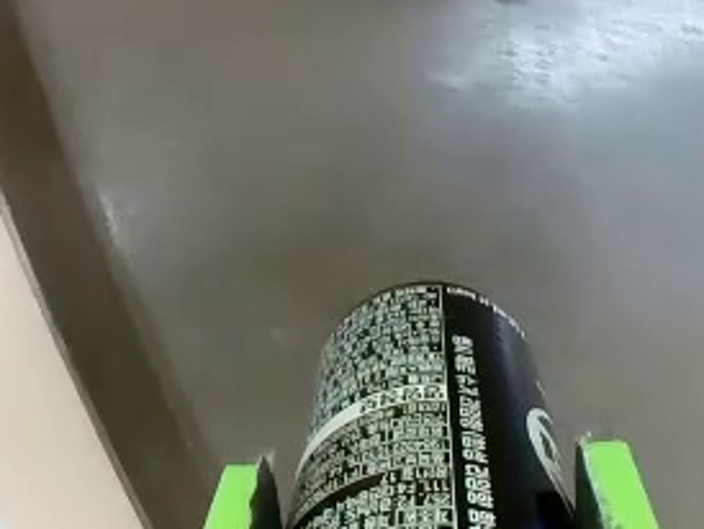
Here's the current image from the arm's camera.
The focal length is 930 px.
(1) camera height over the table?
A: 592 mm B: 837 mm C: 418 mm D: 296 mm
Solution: D
